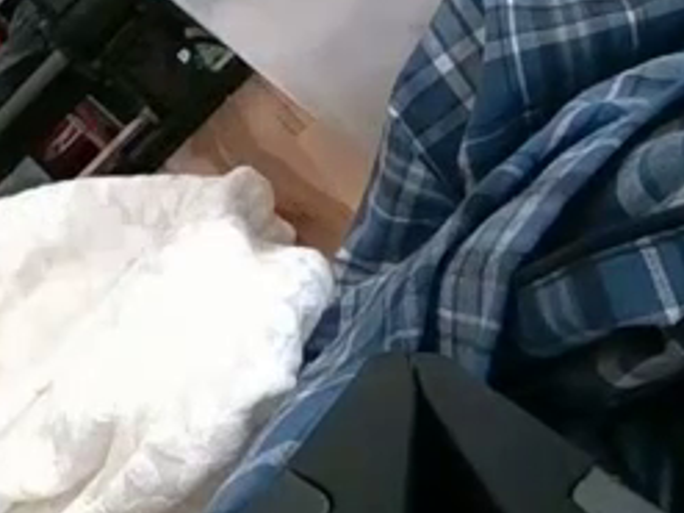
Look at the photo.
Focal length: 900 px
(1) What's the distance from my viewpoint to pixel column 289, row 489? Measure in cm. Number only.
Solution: 7.0
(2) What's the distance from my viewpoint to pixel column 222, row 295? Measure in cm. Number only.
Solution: 34.0
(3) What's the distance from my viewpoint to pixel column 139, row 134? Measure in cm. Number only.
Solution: 78.8
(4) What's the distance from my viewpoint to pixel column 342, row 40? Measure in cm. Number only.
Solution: 37.0
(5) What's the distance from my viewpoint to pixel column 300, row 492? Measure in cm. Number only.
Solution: 6.9
